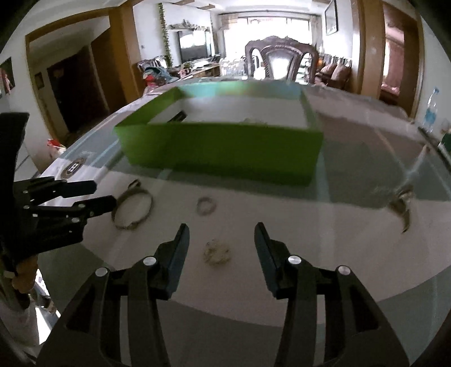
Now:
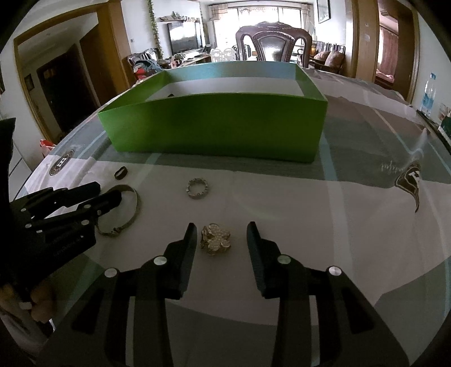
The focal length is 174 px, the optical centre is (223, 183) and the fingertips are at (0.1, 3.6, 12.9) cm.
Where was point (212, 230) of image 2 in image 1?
[215, 245]
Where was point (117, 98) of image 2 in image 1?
[128, 109]
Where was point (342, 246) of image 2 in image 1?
[328, 261]
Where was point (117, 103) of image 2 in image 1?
[130, 118]
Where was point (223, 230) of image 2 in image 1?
[226, 244]
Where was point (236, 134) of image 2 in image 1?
[241, 159]
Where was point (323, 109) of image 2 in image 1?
[319, 138]
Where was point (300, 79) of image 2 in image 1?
[304, 102]
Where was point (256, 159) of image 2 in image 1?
[258, 181]
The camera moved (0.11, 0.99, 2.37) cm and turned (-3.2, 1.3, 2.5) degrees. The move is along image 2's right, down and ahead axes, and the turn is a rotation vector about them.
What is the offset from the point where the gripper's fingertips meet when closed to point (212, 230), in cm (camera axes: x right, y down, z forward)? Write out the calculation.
In image 1: (215, 245)
Lens distortion: small
Corrected for the turn = (215, 245) rotated by (3.2, -1.3, -2.5) degrees = (214, 235)
Shift in y = 235 - 230 = 5 px, too small to triangulate
Depth by eye ~ 12.8 cm
Right of the camera = (x - centre x) * depth / focal length = (212 - 223) * 12.8 / 174 = -0.8 cm
Down from the camera = (y - centre y) * depth / focal length = (230 - 183) * 12.8 / 174 = 3.5 cm
Offset = (right, down, depth) - fingertips = (-0.8, 3.5, 12.8) - (0.1, 3.6, 12.9) = (-0.9, -0.1, -0.1) cm
Would closing now pinch that exact spot? yes
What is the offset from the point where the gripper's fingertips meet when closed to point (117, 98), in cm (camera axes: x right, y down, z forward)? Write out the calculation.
In image 1: (128, 109)
Lens distortion: too large to triangulate
Depth by eye ~ 21.1 cm
Right of the camera ~ -16.5 cm
Down from the camera ~ -13.4 cm
Offset = (right, down, depth) - fingertips = (-16.5, -13.4, 21.1) - (0.1, 3.6, 12.9) = (-16.6, -17.0, 8.2) cm
Would closing now pinch that exact spot? no
